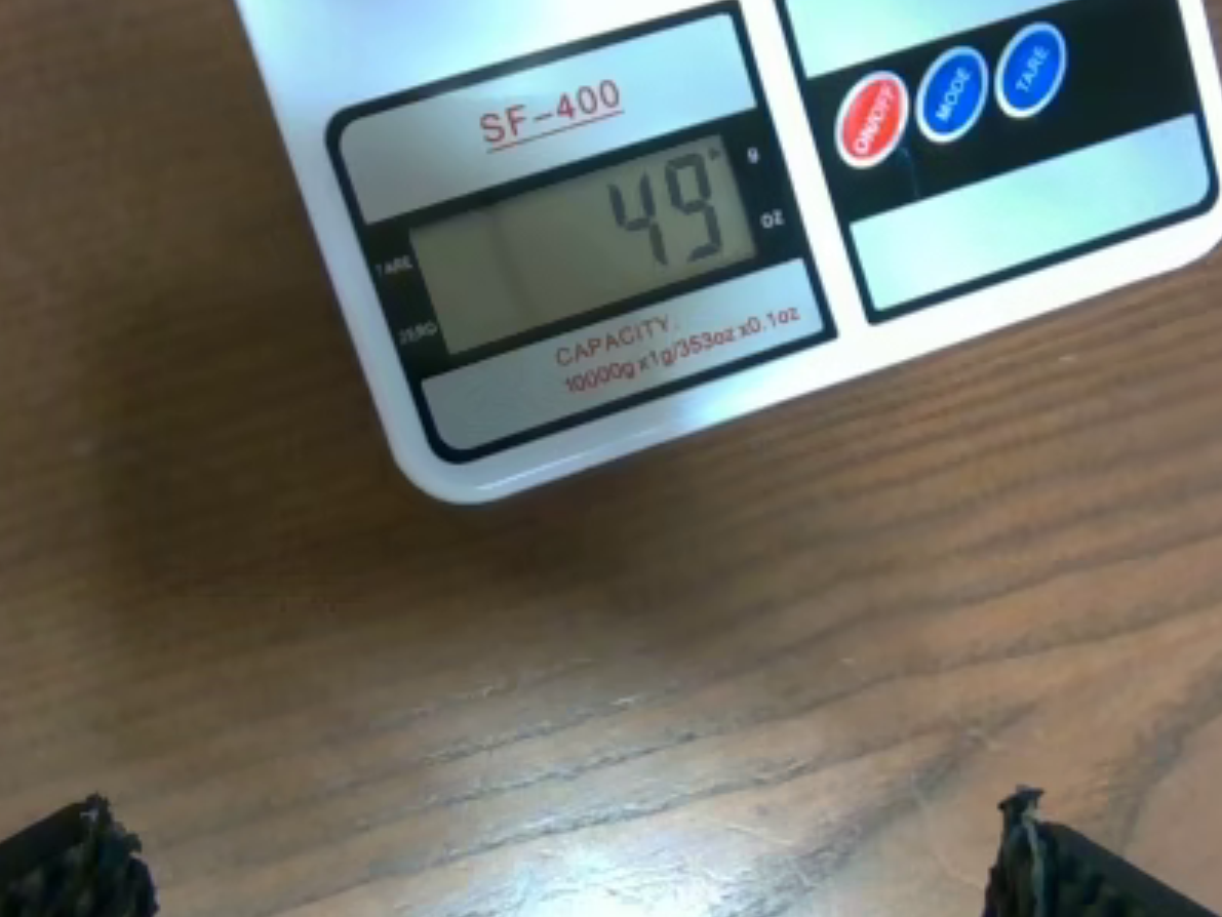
**Question:** Let's figure out how wide the display at (638, 226) is.
**Answer:** Approx. 2 cm

**Question:** Length of the display at (638, 226) (longest side)?
**Answer:** Approx. 5 cm

